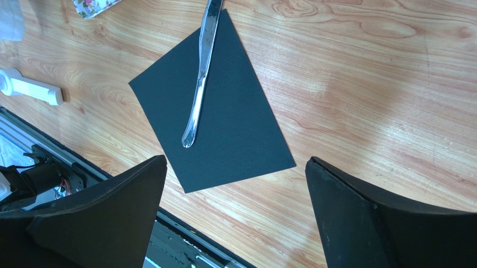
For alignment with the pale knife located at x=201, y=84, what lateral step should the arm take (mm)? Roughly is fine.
left 44
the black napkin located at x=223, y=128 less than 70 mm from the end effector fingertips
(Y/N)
N.
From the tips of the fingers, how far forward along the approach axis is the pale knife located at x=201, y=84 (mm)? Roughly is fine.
165
